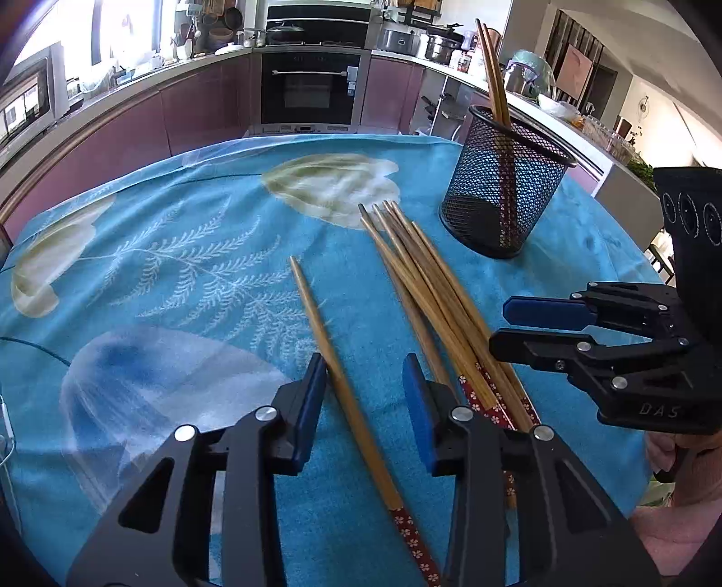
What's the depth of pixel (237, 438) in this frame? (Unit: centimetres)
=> 6.3 cm
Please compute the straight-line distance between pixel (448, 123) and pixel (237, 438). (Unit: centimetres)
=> 177.3 cm
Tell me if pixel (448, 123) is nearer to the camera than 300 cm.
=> yes
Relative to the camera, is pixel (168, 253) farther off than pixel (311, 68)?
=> no
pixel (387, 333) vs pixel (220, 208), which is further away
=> pixel (220, 208)
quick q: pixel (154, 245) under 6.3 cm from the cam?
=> no
